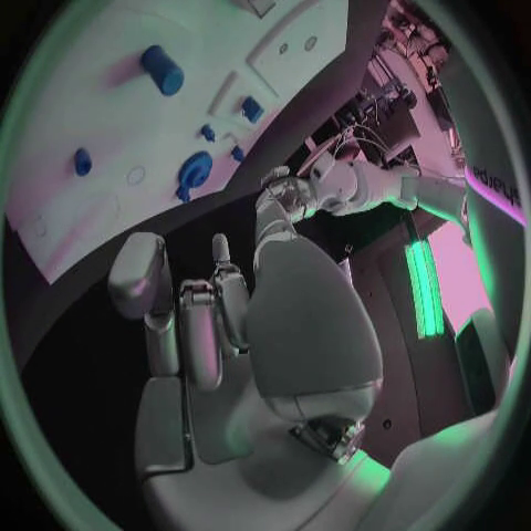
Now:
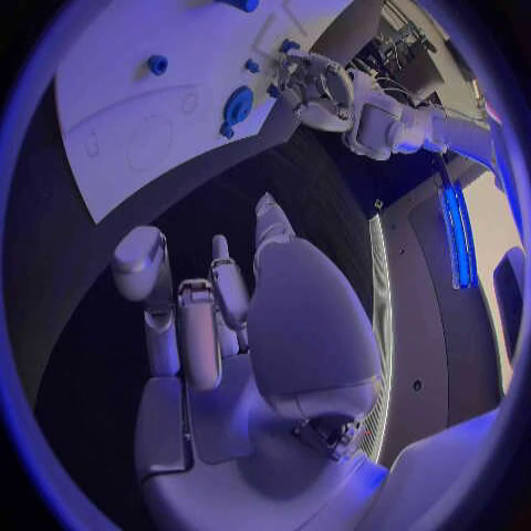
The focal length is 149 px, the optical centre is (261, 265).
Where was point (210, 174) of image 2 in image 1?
[169, 229]
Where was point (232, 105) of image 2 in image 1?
[187, 171]
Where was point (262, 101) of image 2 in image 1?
[225, 163]
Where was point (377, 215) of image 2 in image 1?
[347, 259]
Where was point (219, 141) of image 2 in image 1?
[175, 203]
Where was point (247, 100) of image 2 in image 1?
[204, 165]
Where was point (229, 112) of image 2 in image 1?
[184, 178]
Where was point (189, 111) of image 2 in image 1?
[136, 182]
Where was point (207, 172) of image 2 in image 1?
[165, 227]
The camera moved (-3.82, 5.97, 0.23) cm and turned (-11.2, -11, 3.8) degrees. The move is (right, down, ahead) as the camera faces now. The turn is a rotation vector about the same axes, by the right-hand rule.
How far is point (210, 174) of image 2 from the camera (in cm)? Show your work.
Same point in image 1: (169, 229)
Lens distortion: too large to triangulate
Estimated depth ≈ 32.8 cm
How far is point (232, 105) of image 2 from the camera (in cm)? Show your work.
Same point in image 1: (187, 171)
Lens distortion: too large to triangulate
Estimated depth ≈ 17.7 cm
